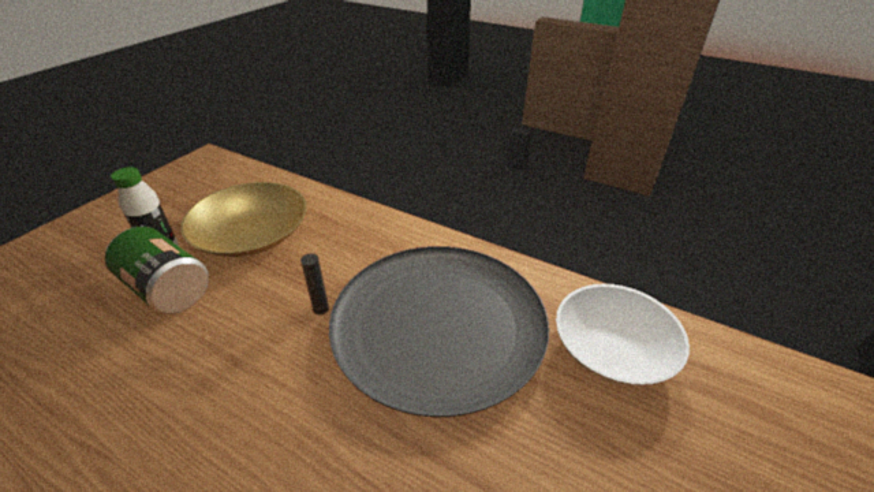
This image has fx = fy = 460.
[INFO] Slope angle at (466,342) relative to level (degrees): 0
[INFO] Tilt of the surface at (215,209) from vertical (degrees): 45
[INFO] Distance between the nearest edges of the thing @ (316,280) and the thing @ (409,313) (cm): 1.2
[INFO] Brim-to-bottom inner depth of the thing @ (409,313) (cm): 1.7
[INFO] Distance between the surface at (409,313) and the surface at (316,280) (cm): 11.8
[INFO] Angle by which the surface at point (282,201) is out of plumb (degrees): 47
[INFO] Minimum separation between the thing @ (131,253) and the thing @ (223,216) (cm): 1.4
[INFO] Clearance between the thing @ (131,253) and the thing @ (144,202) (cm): 0.9
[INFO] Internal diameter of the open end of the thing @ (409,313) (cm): 25.2
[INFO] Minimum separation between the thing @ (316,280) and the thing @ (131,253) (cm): 13.4
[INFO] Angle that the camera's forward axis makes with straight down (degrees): 50
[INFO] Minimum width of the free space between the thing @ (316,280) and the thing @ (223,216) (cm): 10.2
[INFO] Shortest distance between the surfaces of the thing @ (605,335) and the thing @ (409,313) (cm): 1.1
